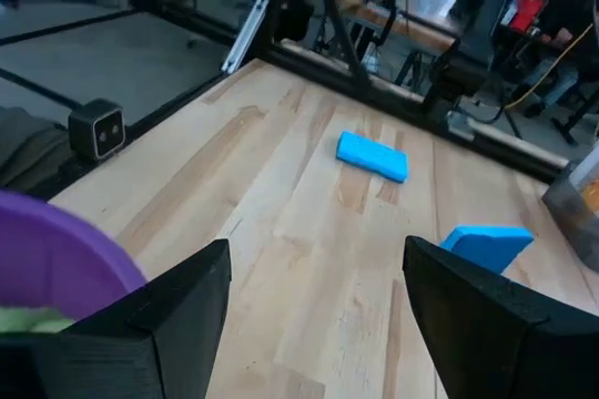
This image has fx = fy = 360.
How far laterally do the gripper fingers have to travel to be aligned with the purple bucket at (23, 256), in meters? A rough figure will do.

From here, 0.12 m to the left.

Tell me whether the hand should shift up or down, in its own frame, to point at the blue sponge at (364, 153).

You'd move down.

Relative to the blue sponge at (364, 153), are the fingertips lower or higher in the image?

In the image, the fingertips appear lower than the blue sponge at (364, 153).

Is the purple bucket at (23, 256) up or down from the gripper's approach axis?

Go down.

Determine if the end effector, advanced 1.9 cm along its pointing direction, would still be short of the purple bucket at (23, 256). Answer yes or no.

Yes.

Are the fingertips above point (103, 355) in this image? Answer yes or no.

Yes.

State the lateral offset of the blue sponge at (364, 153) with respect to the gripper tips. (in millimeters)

I'd say 94 mm to the right.

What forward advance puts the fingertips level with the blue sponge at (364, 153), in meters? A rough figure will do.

0.41 m or so.

